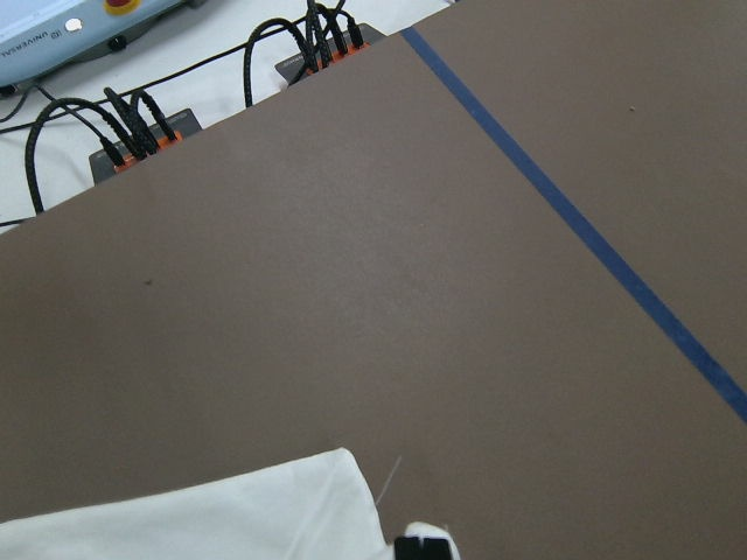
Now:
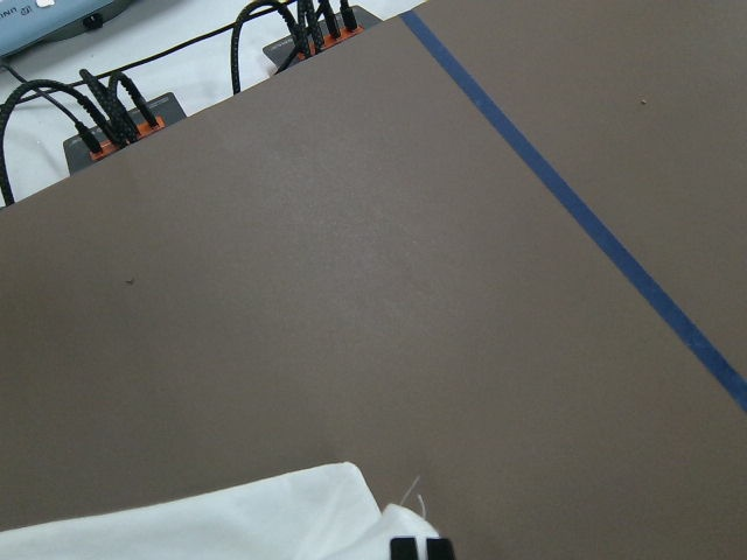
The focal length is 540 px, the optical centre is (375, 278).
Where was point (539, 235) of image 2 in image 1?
[531, 236]
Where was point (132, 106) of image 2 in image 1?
[152, 122]
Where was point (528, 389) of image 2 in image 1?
[518, 381]
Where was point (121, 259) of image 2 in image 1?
[140, 262]
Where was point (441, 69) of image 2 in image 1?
[439, 81]
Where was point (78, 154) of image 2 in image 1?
[103, 167]
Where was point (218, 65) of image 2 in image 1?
[233, 82]
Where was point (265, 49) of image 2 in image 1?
[277, 66]
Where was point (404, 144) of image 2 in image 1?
[403, 152]
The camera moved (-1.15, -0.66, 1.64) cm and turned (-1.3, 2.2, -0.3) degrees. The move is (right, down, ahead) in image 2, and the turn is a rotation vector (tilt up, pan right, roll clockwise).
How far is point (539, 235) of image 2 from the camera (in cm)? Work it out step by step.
Same point in image 1: (531, 236)
Lens distortion: small
Corrected for the turn = (531, 236) rotated by (1.3, -2.2, 0.3) degrees = (509, 225)
Shift in x = 509 − 539 = -30 px
Pixels from centre = 509 − 375 = 134 px
Depth = (focal length × move right − pixels from centre × move ahead) ÷ shift = (540 × (-1.15) − 134 × 1.64) ÷ (-30) = (-621 − 219.76) ÷ (-30) = -840.76 ÷ (-30) = 28.0 cm
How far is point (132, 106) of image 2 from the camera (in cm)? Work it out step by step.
Same point in image 1: (152, 122)
Lens distortion: small
Corrected for the turn = (152, 122) rotated by (1.3, -2.2, 0.3) degrees = (127, 105)
Shift in x = 127 − 132 = -5 px, too small to triangulate
Depth by eye ≈ 42.2 cm
